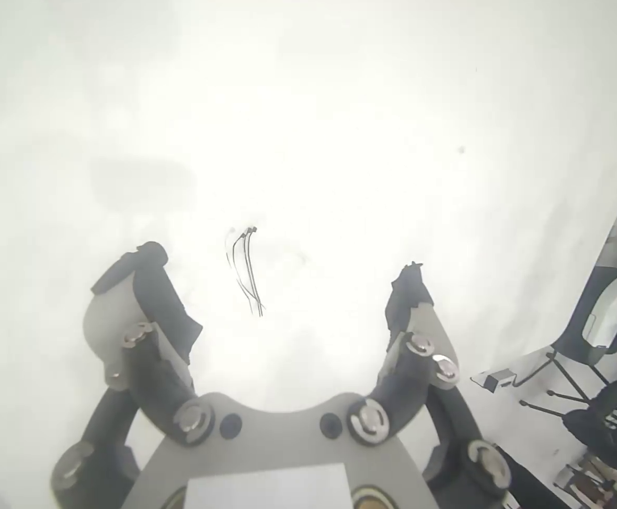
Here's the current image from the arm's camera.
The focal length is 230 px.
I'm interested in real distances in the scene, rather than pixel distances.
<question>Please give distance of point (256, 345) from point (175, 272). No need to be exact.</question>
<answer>roughly 13 cm</answer>
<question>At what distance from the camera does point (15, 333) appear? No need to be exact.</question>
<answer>Around 16 cm.</answer>
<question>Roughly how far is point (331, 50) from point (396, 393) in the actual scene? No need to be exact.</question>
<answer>Straight line: 27 cm.</answer>
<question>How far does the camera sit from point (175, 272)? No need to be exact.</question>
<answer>About 20 cm from the camera.</answer>
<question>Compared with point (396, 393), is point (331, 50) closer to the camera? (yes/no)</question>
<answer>no</answer>
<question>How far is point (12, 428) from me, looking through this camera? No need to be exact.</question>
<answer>That's 18 cm.</answer>
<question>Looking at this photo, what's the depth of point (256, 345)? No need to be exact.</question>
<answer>Roughly 27 cm.</answer>
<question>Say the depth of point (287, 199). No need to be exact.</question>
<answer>The depth is 23 cm.</answer>
